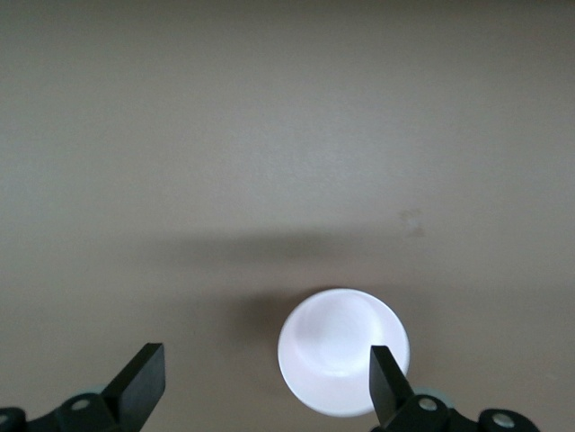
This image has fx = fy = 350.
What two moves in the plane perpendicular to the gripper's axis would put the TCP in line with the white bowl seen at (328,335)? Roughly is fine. 0.05 m to the right / 0.07 m down
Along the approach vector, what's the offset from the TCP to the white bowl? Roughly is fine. 0.19 m
